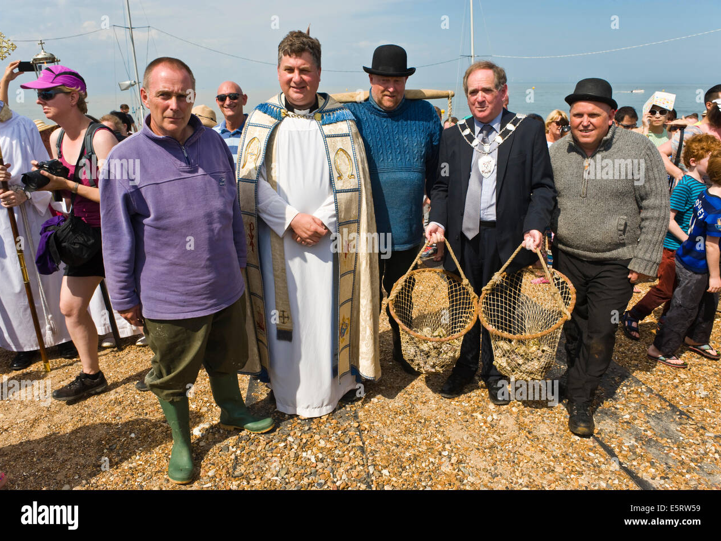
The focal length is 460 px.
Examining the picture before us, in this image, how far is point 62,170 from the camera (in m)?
3.31

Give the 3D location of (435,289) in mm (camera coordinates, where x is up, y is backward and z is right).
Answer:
(-245, -6027, 986)

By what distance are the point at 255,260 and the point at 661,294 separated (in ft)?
12.7

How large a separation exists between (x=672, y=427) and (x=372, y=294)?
2.36 meters

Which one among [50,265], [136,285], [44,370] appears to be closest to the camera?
[136,285]

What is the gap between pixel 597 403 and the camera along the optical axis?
3.60m

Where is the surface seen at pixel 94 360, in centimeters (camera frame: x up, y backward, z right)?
(-75, -387, -223)

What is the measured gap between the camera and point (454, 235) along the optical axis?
3.38 metres

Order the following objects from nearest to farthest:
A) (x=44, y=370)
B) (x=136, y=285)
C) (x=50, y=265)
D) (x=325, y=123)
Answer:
(x=136, y=285) < (x=325, y=123) < (x=50, y=265) < (x=44, y=370)

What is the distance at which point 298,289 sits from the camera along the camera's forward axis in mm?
3207

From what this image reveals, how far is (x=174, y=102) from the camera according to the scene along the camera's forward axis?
235cm

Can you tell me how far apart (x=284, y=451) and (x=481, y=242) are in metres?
2.00

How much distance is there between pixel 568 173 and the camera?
312 cm

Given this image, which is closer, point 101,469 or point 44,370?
point 101,469

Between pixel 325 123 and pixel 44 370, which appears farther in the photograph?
pixel 44 370

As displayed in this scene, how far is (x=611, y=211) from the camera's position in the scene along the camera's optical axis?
3011 millimetres

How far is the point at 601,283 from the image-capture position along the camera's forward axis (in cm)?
314

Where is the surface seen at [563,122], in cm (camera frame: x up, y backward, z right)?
(232, -721, 318)

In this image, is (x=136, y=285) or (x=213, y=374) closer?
(x=136, y=285)

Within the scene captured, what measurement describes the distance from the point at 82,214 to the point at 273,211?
5.20 ft

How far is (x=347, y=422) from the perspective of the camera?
3.41m

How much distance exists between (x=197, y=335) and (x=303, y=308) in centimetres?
79

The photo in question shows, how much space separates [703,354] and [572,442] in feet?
7.11
